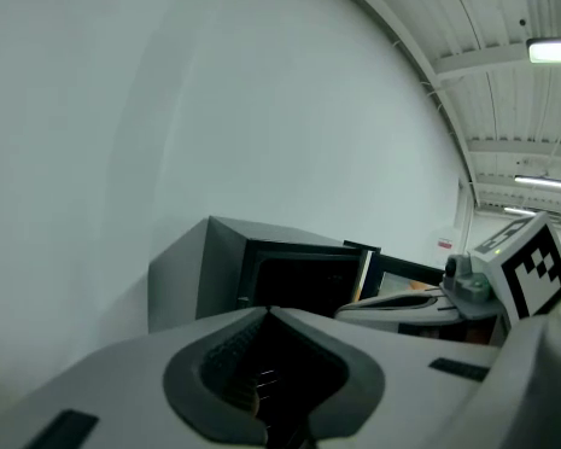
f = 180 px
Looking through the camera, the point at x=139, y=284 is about 44 centimetres away.
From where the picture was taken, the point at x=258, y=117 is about 62 centimetres away.
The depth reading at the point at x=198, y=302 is 59 centimetres.
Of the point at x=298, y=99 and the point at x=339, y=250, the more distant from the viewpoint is the point at x=298, y=99.
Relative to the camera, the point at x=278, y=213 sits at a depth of 73 centimetres.
